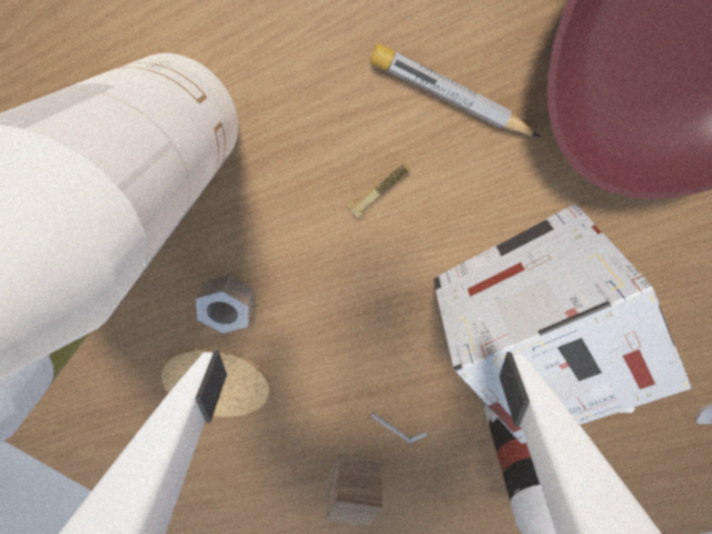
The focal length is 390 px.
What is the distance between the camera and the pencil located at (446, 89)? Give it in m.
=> About 0.18 m
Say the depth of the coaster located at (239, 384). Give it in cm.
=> About 32 cm
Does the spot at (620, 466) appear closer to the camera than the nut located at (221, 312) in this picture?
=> No
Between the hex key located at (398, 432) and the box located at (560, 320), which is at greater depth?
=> The hex key
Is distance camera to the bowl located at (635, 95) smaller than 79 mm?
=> No
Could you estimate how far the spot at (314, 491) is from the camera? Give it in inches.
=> About 17 in
